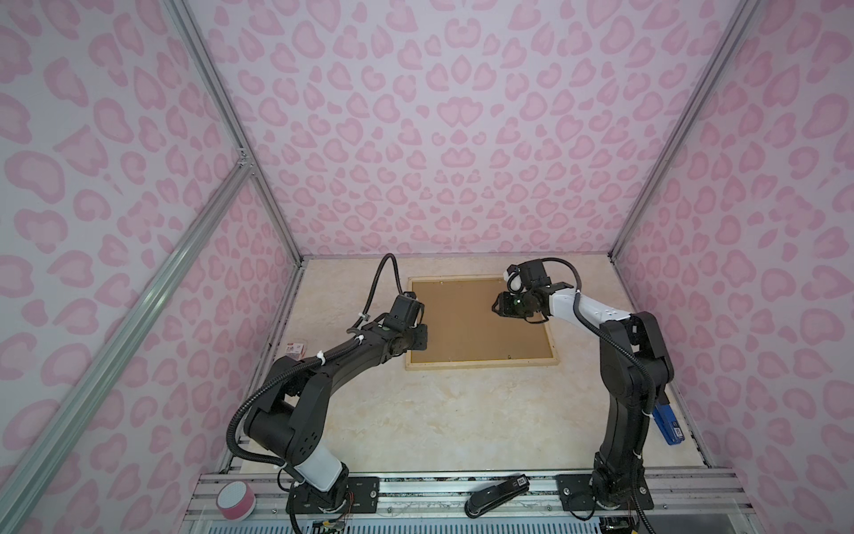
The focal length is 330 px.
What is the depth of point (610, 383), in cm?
56.4
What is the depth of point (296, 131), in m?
0.914
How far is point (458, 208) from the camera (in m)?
1.111
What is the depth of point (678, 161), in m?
0.940
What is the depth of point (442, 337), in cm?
99.9
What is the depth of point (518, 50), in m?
0.786
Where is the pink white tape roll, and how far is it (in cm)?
(236, 501), 69.3 cm
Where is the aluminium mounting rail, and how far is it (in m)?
(225, 501), 0.694 m
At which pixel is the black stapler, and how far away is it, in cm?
(481, 501), 68.9 cm
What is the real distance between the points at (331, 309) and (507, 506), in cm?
73.7
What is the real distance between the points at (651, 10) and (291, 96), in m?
0.853
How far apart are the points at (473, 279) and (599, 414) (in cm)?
55.6
